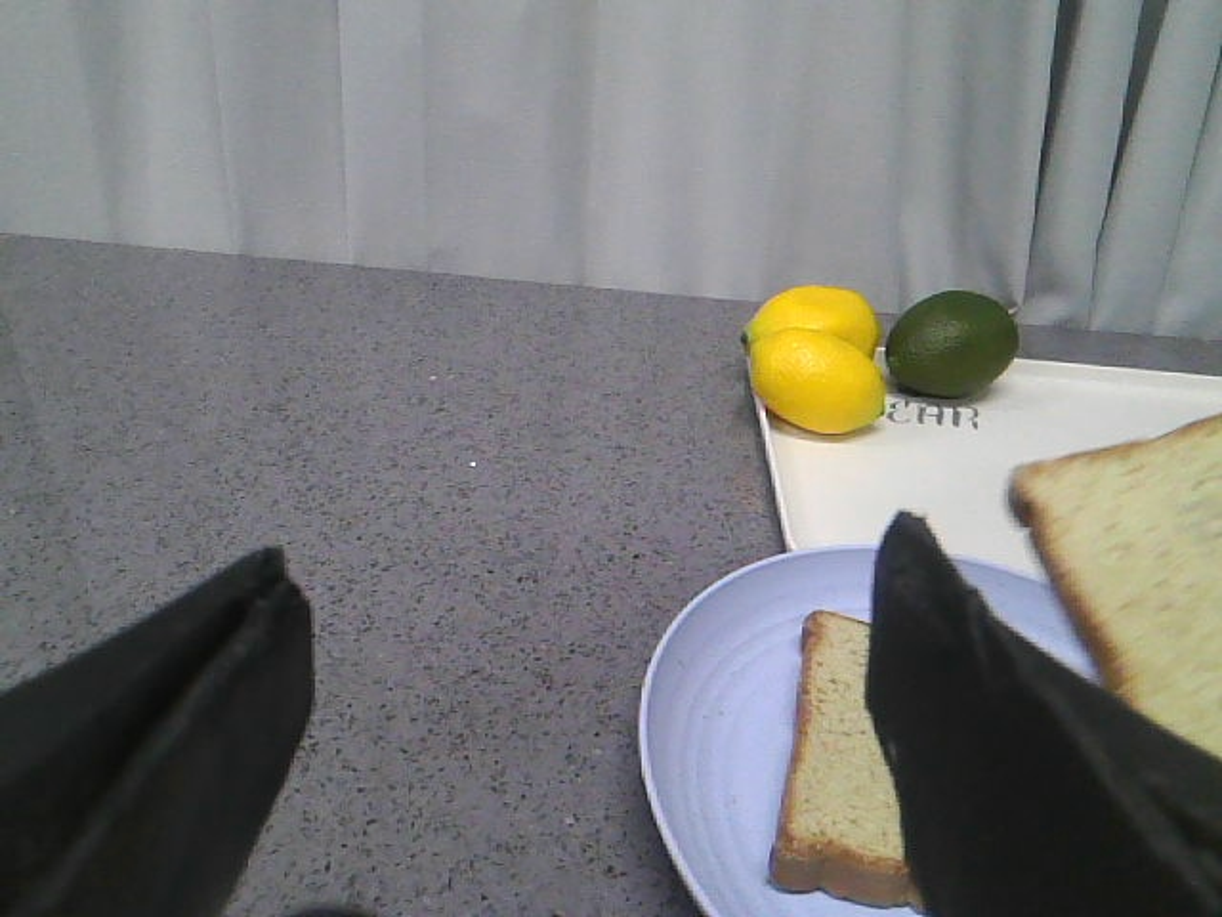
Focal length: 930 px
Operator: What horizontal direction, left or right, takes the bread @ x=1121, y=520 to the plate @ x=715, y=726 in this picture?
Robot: left
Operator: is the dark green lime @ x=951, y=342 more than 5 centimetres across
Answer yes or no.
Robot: yes
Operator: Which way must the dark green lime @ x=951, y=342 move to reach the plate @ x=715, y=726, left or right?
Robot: left
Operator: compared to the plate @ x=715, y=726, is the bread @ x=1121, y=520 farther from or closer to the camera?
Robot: closer
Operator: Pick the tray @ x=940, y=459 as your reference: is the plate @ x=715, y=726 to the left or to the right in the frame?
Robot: left
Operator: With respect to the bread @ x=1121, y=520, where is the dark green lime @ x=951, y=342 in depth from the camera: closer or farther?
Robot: farther
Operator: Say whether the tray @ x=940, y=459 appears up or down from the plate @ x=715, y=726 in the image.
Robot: up
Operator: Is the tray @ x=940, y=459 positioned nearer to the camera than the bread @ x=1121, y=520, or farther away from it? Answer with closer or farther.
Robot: farther
